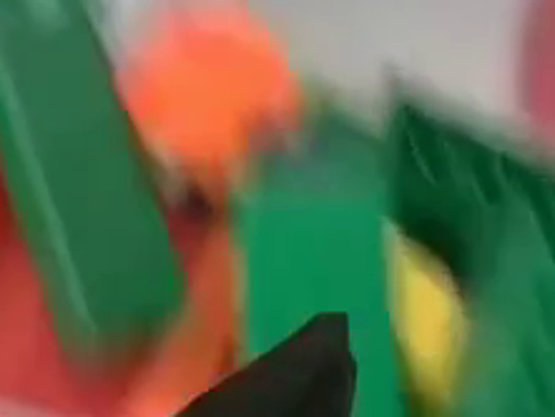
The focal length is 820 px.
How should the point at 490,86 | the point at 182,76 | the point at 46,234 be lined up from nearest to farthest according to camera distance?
the point at 46,234 → the point at 182,76 → the point at 490,86

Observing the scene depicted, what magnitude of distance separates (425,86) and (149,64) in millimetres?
167

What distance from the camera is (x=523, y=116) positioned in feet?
1.084

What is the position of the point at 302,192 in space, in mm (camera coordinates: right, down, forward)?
(6, -4, 186)

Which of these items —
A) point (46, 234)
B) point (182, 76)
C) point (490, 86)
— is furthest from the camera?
point (490, 86)

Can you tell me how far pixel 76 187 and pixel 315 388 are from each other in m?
0.107

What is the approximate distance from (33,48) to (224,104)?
1.65 inches

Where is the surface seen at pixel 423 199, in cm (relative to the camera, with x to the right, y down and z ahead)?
(3.6, -0.2, 19.9)

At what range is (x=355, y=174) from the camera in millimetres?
193

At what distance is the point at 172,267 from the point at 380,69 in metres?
0.182

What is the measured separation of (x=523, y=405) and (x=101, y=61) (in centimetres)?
12.4

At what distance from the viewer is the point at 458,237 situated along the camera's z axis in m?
0.199

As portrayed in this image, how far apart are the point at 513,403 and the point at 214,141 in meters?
0.091

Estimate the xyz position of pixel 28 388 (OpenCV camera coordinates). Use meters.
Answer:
(-0.049, 0.036, 0.174)

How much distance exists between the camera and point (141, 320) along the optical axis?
172 millimetres

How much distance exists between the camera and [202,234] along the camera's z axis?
18.7 cm

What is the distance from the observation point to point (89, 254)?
0.172 metres

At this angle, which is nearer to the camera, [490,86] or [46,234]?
[46,234]

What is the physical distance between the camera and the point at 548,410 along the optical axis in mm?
185

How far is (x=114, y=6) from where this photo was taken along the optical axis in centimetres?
32.6

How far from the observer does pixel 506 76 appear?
1.133ft

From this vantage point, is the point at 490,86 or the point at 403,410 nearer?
the point at 403,410
